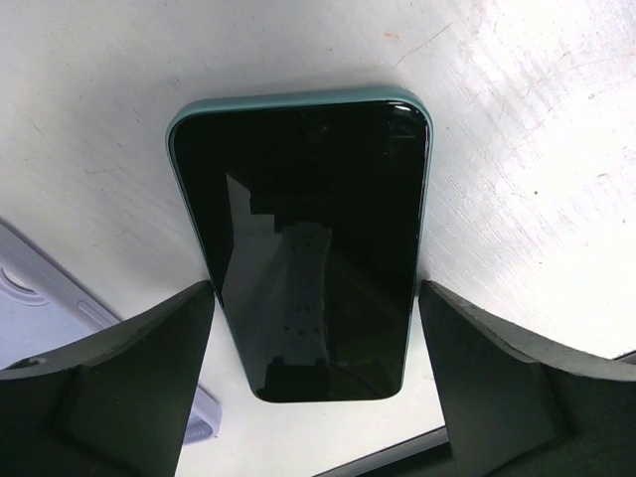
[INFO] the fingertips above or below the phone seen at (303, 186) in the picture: below
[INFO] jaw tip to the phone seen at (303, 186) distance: 5cm
